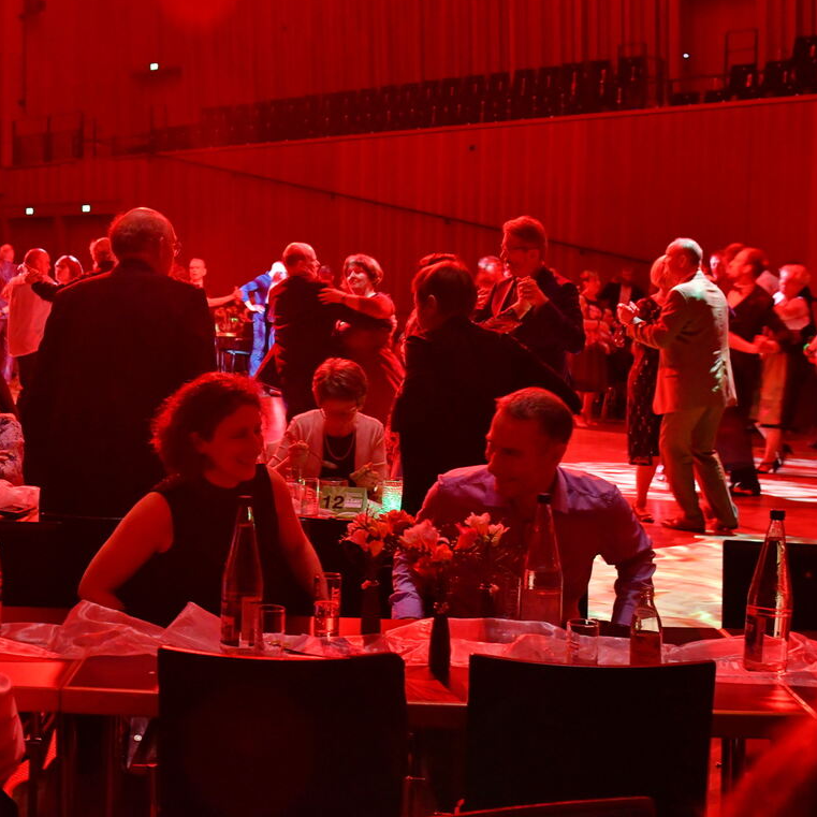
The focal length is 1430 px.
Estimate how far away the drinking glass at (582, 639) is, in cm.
264.7
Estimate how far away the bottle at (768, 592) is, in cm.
262.8
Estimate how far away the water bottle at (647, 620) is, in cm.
268.0
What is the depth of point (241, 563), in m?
2.788
